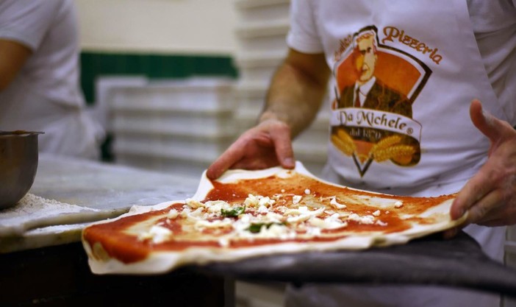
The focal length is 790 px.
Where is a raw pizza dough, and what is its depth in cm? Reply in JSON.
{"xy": [259, 221], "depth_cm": 85.3}
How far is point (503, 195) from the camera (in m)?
0.842
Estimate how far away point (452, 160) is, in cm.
100.6
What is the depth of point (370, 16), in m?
1.044
